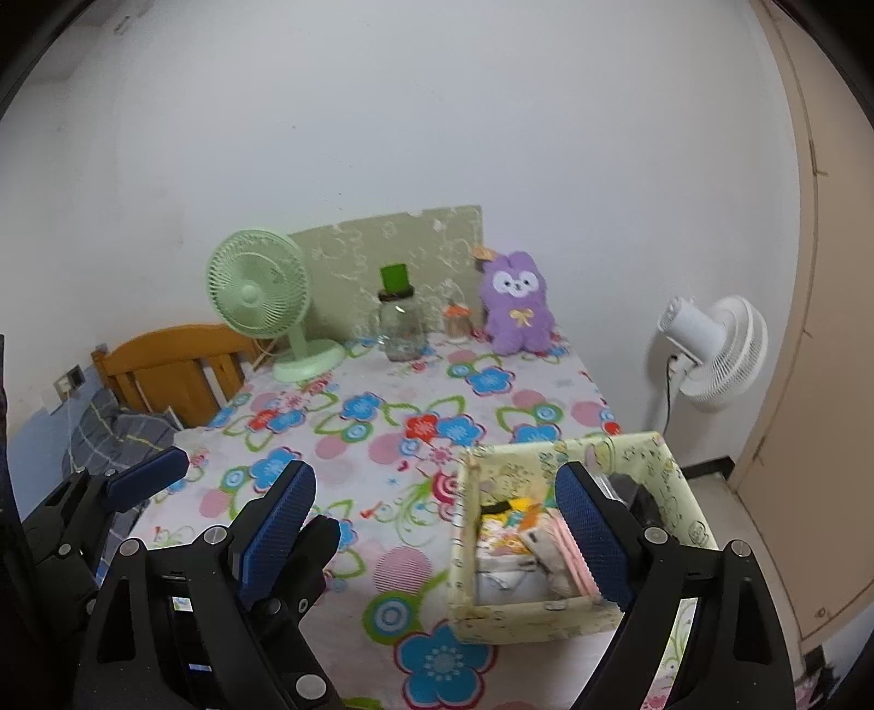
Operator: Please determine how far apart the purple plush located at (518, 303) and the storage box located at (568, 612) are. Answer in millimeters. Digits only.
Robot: 545
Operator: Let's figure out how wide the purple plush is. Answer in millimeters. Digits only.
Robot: 126
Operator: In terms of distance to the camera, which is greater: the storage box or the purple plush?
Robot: purple plush
